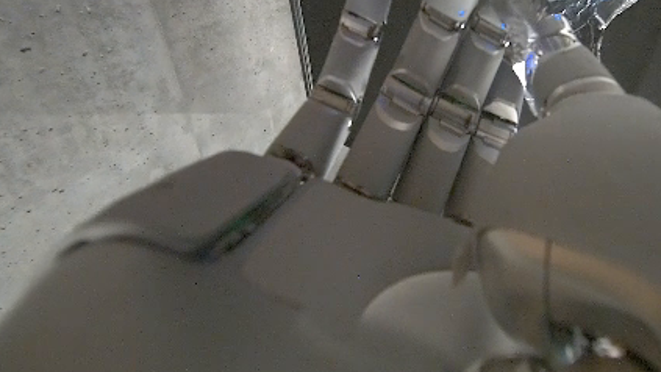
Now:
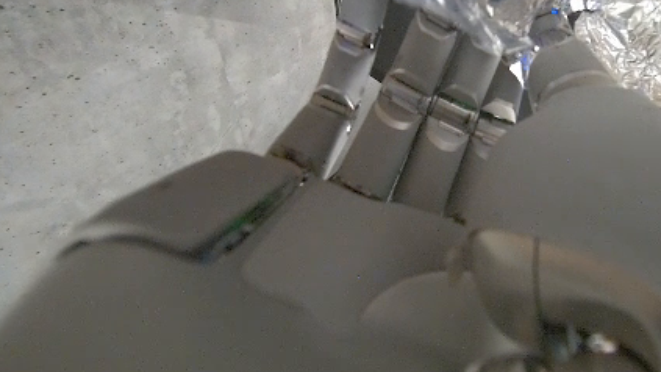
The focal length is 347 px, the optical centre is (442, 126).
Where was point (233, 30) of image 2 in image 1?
[209, 121]
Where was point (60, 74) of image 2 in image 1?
[45, 189]
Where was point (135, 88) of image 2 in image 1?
[116, 191]
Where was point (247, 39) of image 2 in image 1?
[222, 128]
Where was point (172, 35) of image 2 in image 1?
[152, 135]
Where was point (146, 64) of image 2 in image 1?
[127, 167]
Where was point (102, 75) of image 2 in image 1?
[85, 184]
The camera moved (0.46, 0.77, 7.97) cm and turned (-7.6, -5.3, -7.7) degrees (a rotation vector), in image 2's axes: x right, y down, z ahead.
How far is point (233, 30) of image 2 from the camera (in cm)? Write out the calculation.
In image 1: (209, 121)
Lens distortion: small, but non-square pixels can throw off triangulation
Estimated depth: about 72.9 cm
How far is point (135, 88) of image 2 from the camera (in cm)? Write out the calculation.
In image 1: (116, 191)
Lens distortion: small
Corrected for the turn = (116, 191) rotated by (7.6, 5.3, 7.7) degrees = (172, 103)
Shift in x = 172 - 135 = 37 px
Pixels from centre = 172 - 442 = -270 px
Depth = (focal length * move right - pixels from centre * move ahead) / shift = (347 * 0.46 - (-270) * 7.97) / 37 = (159.62 - (-2151.9)) / 37 = 2311.52 / 37 = 62.5 cm
